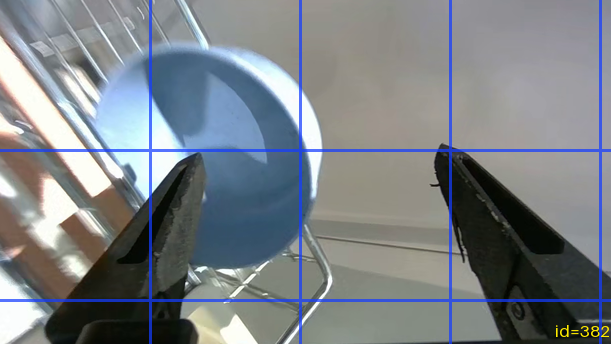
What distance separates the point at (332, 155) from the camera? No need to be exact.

31 cm

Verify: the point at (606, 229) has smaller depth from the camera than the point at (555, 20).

no

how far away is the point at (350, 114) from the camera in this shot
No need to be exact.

27 cm

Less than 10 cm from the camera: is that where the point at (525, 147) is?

no

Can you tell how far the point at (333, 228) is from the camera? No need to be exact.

40 cm

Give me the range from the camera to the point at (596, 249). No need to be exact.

23 cm

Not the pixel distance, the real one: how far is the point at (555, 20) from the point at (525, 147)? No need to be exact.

8 cm

